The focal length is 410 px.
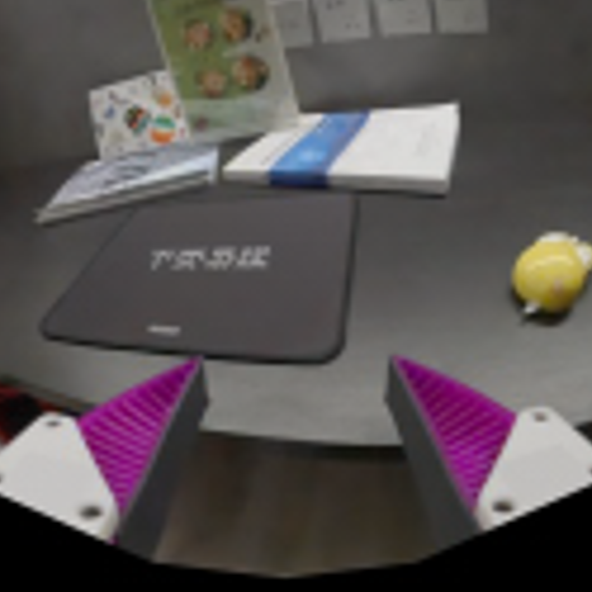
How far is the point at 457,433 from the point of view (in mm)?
103

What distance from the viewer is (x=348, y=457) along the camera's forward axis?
0.256 meters

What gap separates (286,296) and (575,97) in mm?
660

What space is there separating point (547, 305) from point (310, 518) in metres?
0.999

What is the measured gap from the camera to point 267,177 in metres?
0.522

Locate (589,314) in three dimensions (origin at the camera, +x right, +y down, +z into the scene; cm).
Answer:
(23.1, 3.0, 26.7)

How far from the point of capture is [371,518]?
3.324 feet

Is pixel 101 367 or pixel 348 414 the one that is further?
pixel 101 367

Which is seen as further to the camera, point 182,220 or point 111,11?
point 111,11

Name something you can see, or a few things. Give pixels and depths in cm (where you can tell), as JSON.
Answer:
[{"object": "grey table", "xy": [466, 220], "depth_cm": 39.8}, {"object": "yellow mouse", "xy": [556, 277], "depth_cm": 26.6}, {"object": "open booklet", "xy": [134, 177]}]

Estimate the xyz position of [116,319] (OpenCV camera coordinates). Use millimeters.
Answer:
(-164, 28, 359)

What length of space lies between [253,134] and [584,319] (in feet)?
1.924

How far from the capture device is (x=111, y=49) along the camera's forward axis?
0.664 m

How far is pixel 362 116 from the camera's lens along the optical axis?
2.011 feet

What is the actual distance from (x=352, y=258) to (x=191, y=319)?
0.156 metres

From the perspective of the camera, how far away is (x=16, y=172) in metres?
0.847

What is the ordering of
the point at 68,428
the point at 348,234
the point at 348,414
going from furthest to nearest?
the point at 348,234
the point at 348,414
the point at 68,428

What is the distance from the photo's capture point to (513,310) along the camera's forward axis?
11.61 inches
